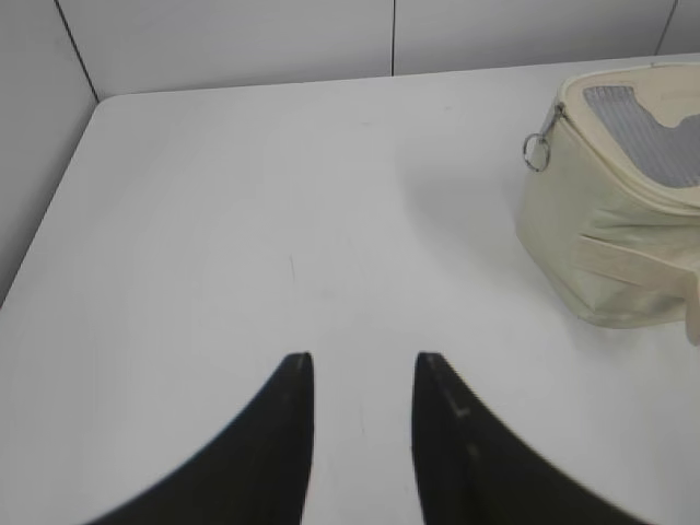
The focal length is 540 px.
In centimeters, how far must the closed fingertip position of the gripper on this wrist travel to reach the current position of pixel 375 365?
28.9

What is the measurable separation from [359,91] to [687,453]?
1.637 feet

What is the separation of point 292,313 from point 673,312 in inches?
11.46

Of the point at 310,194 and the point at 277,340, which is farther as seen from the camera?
the point at 310,194

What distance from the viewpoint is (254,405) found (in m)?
0.09

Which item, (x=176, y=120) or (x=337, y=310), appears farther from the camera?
(x=176, y=120)

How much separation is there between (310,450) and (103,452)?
312mm

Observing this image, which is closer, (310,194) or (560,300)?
(560,300)

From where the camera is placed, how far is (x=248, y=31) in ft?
2.17

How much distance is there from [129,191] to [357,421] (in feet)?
1.10

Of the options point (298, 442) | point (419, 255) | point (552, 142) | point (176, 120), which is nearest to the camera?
point (298, 442)

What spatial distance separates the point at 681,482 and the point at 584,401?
0.07 metres

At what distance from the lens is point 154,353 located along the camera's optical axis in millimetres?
414

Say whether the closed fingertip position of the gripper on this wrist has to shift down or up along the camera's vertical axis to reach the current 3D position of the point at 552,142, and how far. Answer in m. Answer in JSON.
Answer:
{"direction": "up", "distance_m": 0.111}

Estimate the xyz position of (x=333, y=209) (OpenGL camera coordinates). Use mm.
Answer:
(-17, 34, -523)

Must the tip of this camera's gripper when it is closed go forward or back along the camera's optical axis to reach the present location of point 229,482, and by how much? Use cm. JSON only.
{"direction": "back", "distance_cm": 5.0}

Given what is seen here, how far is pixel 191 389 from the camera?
15.47 inches

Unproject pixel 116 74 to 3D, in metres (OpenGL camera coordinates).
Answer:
(-0.290, 0.211, -0.674)

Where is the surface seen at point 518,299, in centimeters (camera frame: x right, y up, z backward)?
(13.9, -4.5, -44.5)

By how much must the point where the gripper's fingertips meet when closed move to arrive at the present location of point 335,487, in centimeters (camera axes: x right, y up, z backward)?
(-1.2, -11.9, -22.4)

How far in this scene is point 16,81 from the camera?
0.53m

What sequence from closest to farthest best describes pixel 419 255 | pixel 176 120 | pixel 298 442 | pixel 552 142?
pixel 298 442 → pixel 552 142 → pixel 419 255 → pixel 176 120

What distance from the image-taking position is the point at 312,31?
672 millimetres

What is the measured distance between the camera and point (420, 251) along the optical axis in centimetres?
48.3

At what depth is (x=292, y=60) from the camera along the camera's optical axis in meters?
0.69

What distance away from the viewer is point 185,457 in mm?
359

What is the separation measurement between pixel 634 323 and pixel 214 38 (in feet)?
1.81
